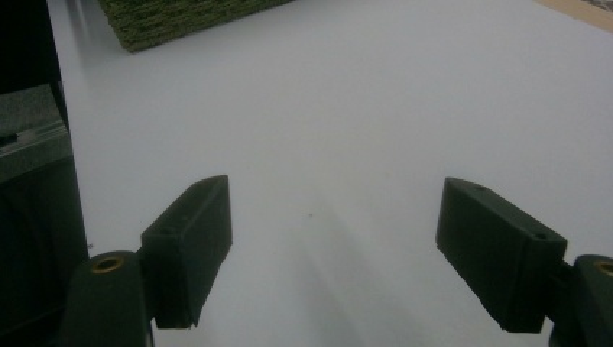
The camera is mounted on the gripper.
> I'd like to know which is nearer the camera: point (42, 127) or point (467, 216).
point (467, 216)
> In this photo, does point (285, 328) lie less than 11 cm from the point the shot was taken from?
no
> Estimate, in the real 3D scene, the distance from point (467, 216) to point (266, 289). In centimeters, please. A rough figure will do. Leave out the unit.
13
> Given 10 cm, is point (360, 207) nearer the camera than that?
no
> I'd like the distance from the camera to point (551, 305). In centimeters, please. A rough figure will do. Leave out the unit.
7
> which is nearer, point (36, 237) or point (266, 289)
point (266, 289)
